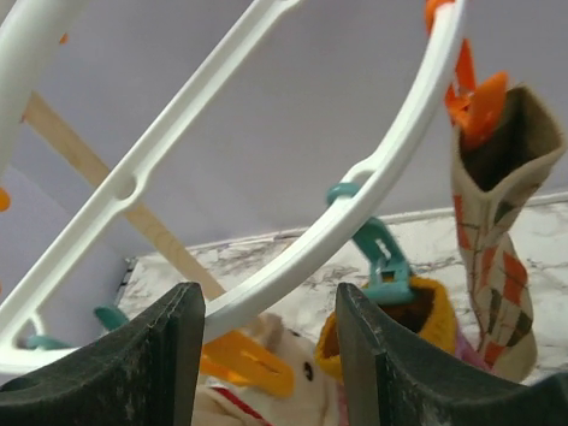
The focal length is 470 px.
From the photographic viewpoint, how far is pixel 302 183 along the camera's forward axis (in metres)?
0.661

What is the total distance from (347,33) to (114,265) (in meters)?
0.638

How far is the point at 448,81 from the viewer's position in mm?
161

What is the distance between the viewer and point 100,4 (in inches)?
19.39

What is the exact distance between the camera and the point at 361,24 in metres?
0.459

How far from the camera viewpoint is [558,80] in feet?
1.563

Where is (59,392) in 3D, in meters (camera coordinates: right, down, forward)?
(-0.032, 0.026, 0.065)

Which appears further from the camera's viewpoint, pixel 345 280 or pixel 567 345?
pixel 345 280

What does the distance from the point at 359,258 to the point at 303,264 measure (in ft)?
1.694

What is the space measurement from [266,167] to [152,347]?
0.563 metres

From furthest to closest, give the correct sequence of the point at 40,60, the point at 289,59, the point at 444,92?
the point at 289,59, the point at 40,60, the point at 444,92

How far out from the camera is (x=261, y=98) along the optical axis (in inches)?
21.81

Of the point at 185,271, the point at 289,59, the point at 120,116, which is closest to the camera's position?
the point at 289,59

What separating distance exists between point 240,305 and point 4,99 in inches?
5.69

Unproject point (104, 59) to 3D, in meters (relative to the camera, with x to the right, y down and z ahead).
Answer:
(-0.209, -0.177, 0.552)

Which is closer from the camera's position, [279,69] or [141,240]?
[279,69]

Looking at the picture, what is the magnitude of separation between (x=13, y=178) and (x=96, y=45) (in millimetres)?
333

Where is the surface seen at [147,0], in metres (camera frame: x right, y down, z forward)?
(-0.137, -0.212, 0.479)

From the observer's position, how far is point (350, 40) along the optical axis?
0.475m

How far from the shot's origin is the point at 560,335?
1.545 feet

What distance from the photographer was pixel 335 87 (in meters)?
0.525

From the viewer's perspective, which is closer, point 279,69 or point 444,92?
point 444,92

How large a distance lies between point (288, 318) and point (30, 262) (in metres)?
0.431
